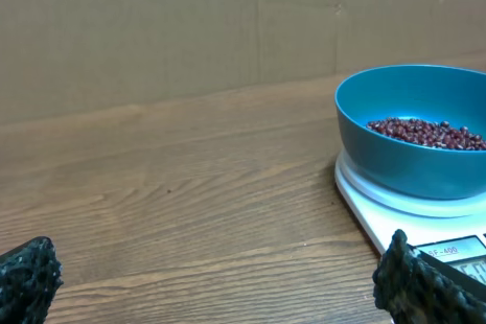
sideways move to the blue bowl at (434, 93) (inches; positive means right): 8.8
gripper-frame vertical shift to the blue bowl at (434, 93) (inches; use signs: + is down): 1.8
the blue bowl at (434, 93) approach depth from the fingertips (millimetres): 276
